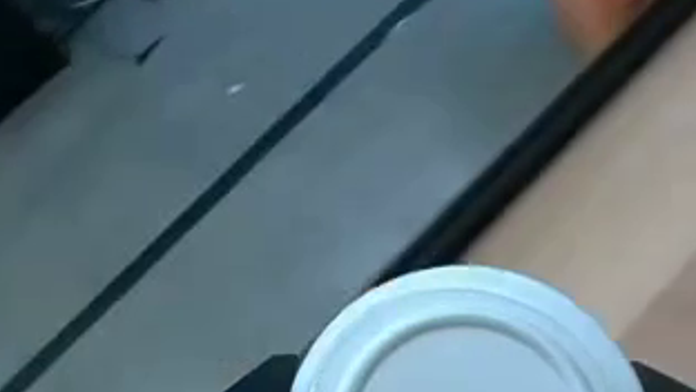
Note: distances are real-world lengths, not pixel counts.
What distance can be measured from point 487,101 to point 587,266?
143.2cm

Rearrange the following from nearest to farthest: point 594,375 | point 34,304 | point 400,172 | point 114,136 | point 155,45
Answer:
point 594,375, point 400,172, point 34,304, point 114,136, point 155,45

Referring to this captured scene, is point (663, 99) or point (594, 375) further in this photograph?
point (663, 99)

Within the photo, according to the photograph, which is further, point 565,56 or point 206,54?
point 206,54

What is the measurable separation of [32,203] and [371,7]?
1206mm

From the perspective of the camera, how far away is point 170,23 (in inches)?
103.96

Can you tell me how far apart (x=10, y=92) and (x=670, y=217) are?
2723 millimetres

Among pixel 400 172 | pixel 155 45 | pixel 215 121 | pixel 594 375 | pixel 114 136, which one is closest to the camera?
pixel 594 375

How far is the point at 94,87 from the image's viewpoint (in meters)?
2.57

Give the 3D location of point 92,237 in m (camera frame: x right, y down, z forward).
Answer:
(-0.721, 0.120, 2.056)

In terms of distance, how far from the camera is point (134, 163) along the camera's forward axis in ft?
7.18

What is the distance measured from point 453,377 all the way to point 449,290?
1.2cm

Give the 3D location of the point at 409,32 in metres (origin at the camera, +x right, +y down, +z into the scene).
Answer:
(0.171, -0.450, 2.056)

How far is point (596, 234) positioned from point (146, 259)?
166.2 centimetres

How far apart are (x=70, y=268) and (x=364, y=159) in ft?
2.91

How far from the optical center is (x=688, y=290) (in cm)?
34.5

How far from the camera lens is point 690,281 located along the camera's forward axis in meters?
0.35

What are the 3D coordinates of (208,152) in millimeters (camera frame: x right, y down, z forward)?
(-395, -119, 2085)

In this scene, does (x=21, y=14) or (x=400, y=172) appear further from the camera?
(x=21, y=14)

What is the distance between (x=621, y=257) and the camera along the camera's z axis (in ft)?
1.22

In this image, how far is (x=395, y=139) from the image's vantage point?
71.40 inches

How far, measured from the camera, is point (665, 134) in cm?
40.7

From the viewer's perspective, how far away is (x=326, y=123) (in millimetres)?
1952
